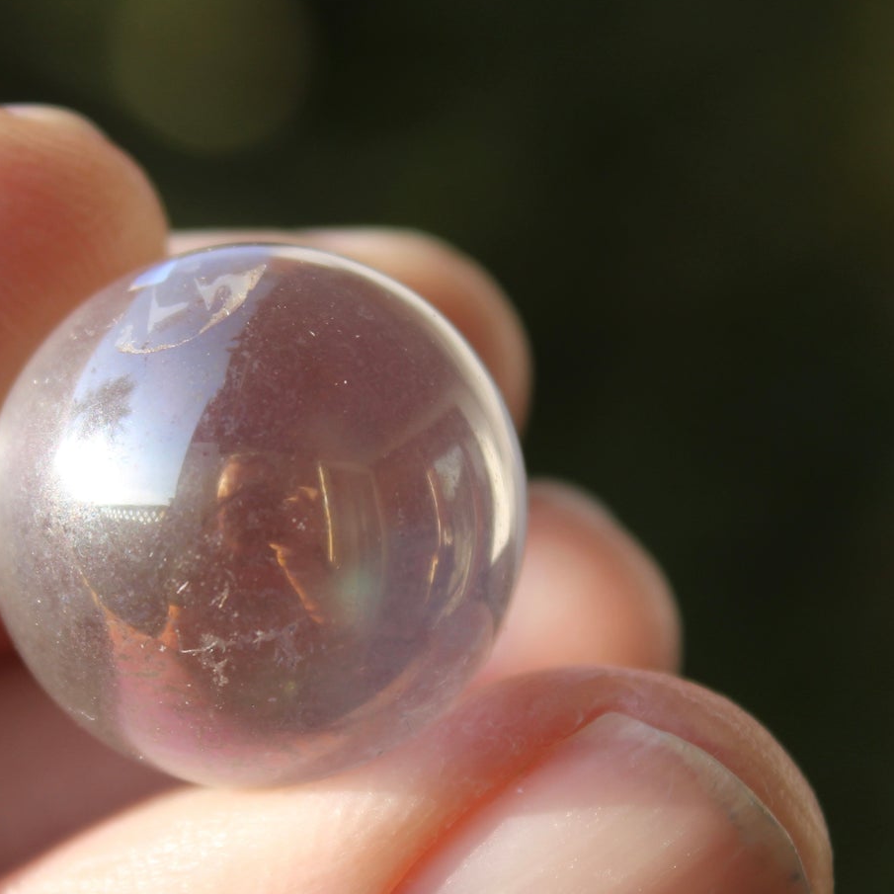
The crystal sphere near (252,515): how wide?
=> 0.020 m
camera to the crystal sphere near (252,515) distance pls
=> 0.077 m
